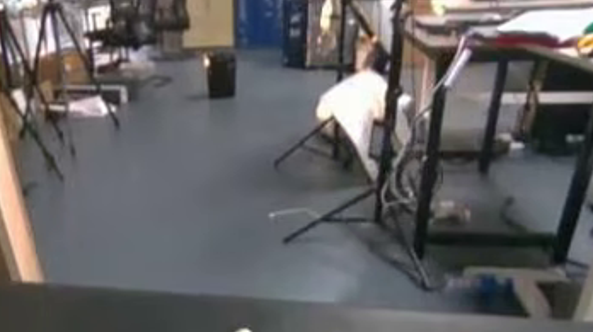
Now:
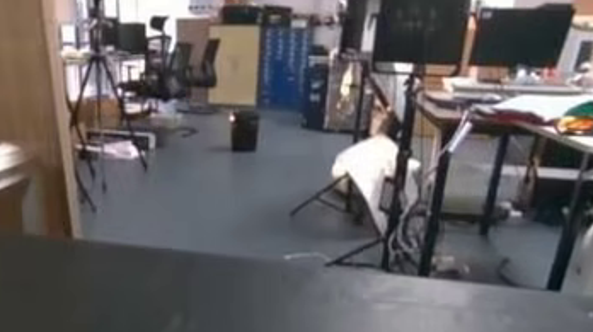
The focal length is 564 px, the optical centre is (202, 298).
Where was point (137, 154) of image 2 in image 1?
[107, 110]
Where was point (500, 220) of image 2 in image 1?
[500, 154]
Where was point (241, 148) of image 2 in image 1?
[218, 95]
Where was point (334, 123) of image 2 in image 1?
[317, 59]
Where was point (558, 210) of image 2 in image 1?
[562, 138]
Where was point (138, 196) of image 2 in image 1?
[110, 157]
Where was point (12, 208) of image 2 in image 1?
out of view
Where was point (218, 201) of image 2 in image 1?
[196, 156]
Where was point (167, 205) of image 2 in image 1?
[141, 165]
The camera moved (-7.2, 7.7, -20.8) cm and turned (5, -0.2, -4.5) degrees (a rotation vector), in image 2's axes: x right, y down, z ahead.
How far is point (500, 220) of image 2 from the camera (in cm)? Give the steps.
Same point in image 1: (500, 154)
Lens distortion: small
Corrected for the turn = (500, 154) rotated by (-5, 0.2, 4.5) degrees = (506, 229)
Shift in y = 229 - 220 = 9 px, too small to triangulate
Depth ~ 329.9 cm
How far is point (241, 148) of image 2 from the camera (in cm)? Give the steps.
Same point in image 1: (218, 95)
Lens distortion: small
Corrected for the turn = (218, 95) rotated by (-5, 0.2, 4.5) degrees = (233, 151)
Shift in x = 233 - 241 = -8 px, too small to triangulate
Depth ~ 517.5 cm
